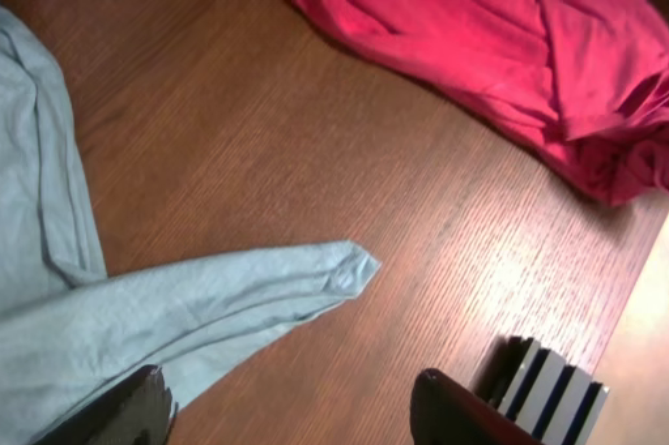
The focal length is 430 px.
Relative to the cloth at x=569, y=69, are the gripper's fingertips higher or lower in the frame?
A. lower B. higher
A.
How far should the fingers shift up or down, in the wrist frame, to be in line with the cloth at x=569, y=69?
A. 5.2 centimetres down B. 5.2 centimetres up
B.
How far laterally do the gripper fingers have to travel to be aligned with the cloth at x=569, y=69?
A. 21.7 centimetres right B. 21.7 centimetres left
A.
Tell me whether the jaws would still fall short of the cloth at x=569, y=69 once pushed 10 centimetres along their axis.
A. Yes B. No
A.
